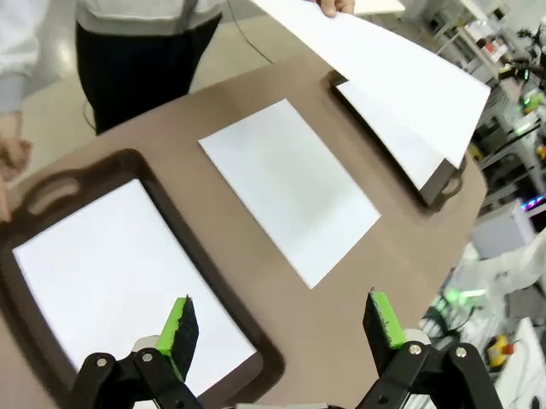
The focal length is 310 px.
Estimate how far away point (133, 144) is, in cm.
43.9
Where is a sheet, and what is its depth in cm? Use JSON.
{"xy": [296, 189], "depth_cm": 51.8}
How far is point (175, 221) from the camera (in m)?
0.405
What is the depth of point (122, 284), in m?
0.361
